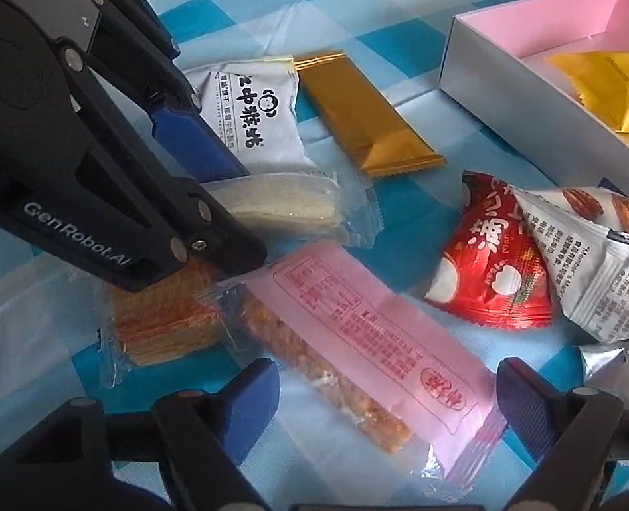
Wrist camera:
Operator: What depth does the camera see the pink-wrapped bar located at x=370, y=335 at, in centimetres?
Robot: 14.0 cm
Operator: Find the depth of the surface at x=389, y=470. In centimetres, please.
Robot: 14.7 cm
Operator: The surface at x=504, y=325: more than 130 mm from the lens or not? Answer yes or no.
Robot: yes
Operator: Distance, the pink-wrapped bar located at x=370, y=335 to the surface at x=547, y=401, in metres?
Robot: 0.056 m
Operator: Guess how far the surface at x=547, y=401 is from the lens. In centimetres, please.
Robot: 9.7 cm
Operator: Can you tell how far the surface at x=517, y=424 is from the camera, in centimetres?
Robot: 11.1 cm
